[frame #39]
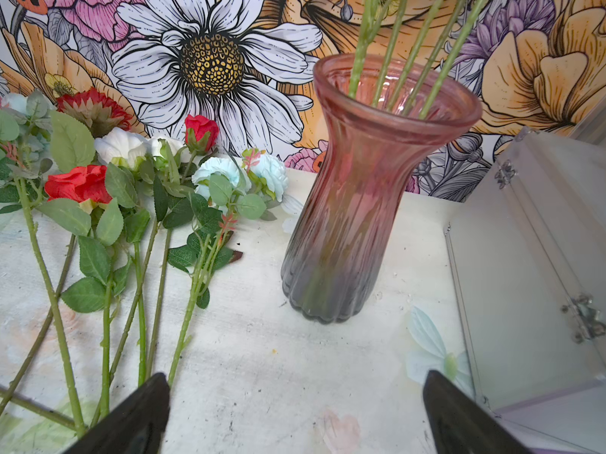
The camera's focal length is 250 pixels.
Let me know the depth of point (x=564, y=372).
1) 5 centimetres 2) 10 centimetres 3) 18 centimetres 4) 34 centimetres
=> 3
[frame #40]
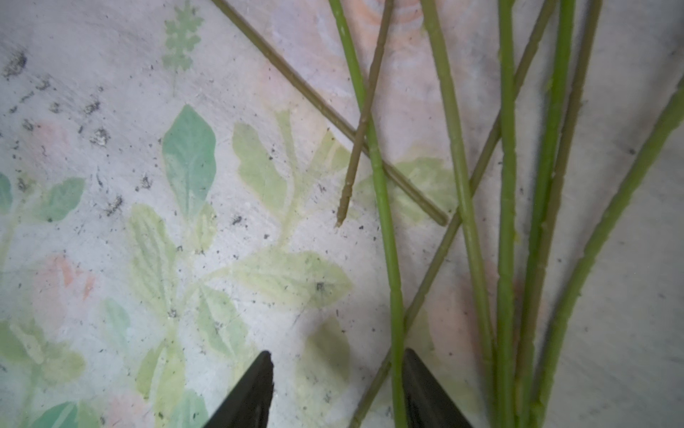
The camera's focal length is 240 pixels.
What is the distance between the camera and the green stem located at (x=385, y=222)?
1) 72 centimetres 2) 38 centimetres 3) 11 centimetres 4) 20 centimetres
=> 3
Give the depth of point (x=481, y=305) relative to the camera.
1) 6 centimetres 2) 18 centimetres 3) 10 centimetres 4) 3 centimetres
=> 3
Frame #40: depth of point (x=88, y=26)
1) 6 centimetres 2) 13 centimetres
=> 2
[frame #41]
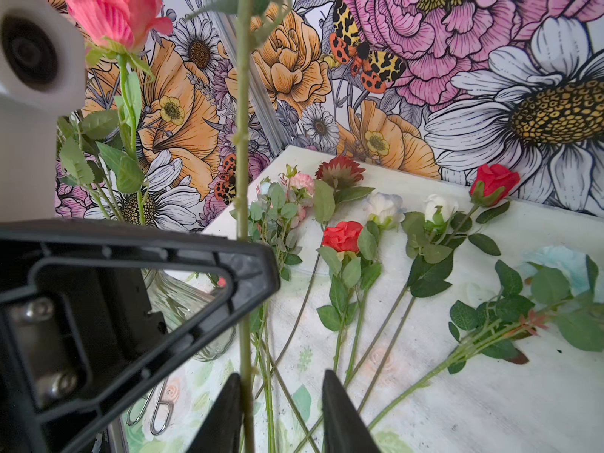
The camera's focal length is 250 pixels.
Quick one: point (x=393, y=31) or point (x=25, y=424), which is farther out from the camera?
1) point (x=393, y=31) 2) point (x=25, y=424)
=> 1
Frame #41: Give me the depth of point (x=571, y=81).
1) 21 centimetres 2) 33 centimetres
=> 2
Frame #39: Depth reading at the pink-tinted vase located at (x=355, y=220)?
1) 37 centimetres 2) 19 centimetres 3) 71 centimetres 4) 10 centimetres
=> 2
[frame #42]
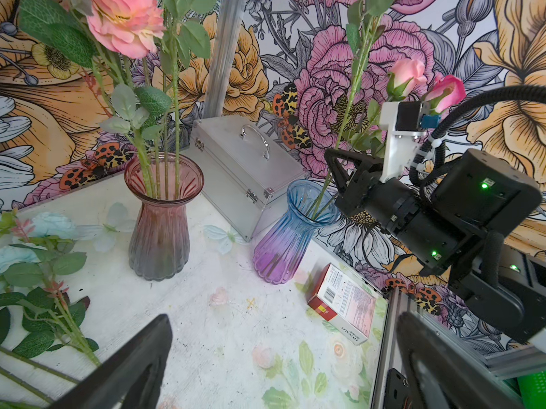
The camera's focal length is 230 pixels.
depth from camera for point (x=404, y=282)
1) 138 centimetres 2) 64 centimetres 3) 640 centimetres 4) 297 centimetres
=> 2
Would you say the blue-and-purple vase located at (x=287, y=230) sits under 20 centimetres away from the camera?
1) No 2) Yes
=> 1
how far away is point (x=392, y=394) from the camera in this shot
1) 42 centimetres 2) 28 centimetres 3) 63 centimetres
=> 1
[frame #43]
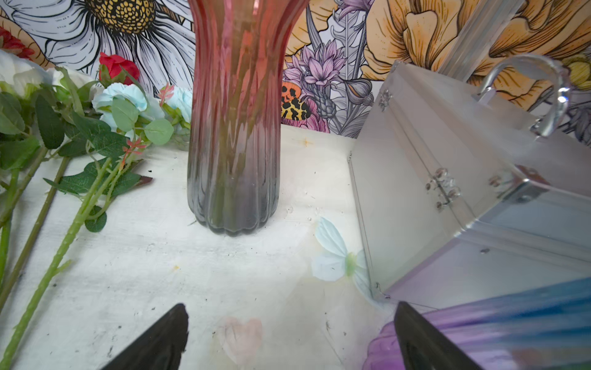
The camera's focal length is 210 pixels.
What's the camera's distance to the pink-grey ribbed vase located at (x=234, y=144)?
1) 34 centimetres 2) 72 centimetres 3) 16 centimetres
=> 3
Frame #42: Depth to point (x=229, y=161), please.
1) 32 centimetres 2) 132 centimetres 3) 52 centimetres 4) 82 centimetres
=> 3
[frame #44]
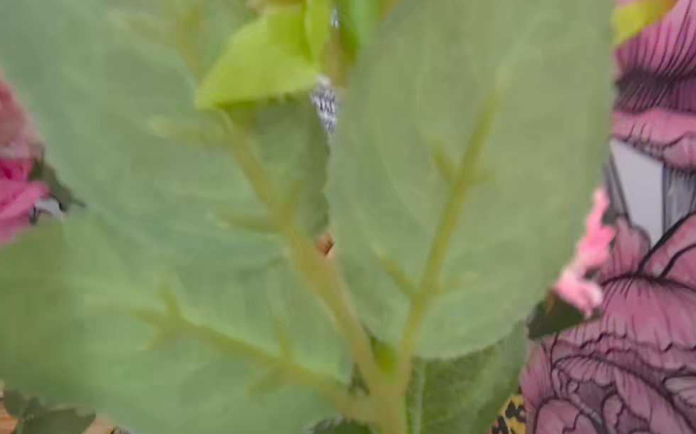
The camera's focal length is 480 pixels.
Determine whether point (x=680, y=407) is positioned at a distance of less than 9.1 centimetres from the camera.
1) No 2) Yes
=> 1
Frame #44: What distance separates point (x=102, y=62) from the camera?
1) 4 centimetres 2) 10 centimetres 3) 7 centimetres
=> 3
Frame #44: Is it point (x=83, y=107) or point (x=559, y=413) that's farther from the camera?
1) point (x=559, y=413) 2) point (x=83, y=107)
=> 1
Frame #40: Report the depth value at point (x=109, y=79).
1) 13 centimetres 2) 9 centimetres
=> 1
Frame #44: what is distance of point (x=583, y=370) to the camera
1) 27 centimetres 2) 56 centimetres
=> 1
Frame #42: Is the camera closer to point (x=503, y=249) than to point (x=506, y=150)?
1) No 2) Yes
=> 2
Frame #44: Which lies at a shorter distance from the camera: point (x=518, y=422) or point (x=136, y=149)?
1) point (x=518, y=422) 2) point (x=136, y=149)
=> 2
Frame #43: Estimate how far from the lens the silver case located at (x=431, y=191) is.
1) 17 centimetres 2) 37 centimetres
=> 1
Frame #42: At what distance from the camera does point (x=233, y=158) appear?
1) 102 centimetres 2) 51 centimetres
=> 2
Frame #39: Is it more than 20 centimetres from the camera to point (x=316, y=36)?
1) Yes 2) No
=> 1
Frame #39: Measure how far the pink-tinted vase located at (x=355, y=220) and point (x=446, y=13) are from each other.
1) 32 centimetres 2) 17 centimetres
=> 1
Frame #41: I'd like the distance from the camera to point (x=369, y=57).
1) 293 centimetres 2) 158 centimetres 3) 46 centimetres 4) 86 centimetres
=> 3
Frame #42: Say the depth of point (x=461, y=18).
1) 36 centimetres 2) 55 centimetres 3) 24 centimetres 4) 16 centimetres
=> 1
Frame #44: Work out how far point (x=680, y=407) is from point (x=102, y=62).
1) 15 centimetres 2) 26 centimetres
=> 2
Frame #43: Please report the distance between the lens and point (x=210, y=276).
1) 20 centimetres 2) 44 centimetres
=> 1
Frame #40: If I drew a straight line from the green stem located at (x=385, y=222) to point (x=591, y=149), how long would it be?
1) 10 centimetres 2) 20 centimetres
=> 1
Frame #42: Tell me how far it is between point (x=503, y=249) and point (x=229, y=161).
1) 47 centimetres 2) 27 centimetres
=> 1
